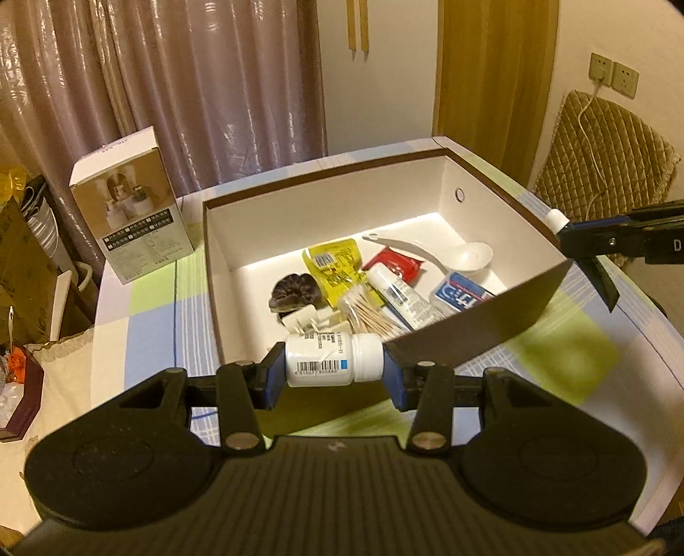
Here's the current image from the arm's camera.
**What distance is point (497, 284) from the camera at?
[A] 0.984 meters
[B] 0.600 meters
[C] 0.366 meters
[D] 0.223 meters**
[C] 0.366 meters

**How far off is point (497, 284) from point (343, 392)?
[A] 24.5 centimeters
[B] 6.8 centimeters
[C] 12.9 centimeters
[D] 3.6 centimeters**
[A] 24.5 centimeters

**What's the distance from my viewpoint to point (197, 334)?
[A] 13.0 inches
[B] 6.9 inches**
[A] 13.0 inches

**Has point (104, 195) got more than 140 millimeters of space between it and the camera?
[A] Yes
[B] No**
[A] Yes

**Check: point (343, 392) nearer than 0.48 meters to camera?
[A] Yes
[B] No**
[A] Yes

